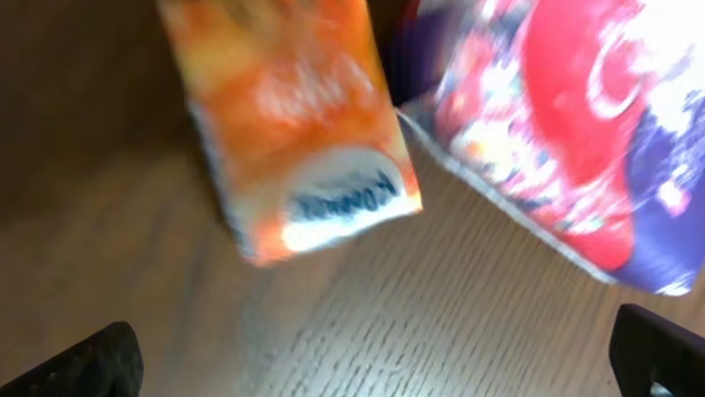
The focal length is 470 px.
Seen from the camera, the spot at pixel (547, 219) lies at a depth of 6 in.
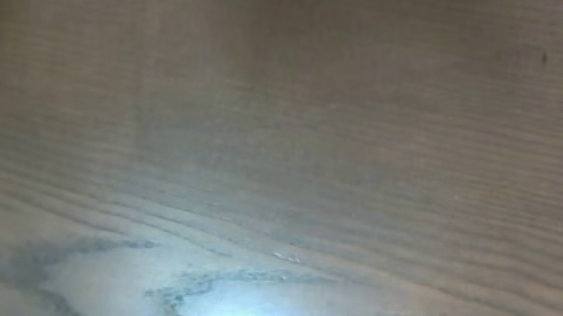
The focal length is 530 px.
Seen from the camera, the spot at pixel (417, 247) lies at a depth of 12 in.
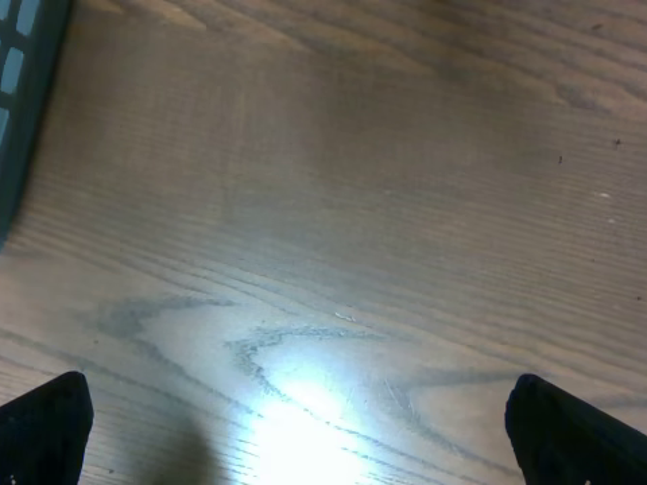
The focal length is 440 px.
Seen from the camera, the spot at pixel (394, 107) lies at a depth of 12 in.
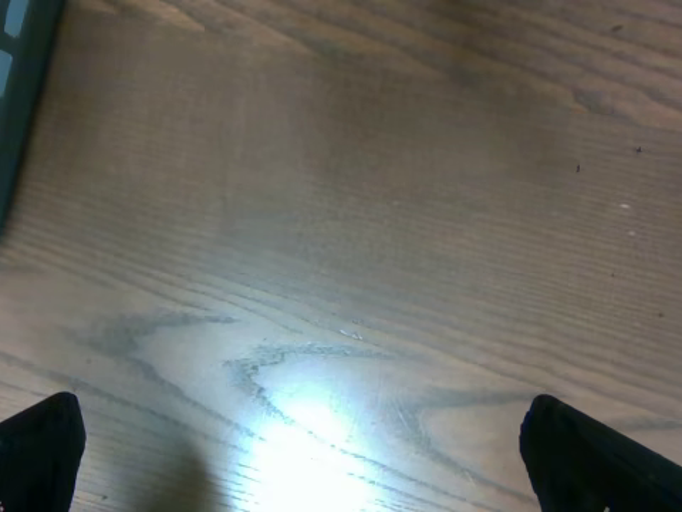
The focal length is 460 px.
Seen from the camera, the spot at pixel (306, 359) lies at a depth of 12 in.
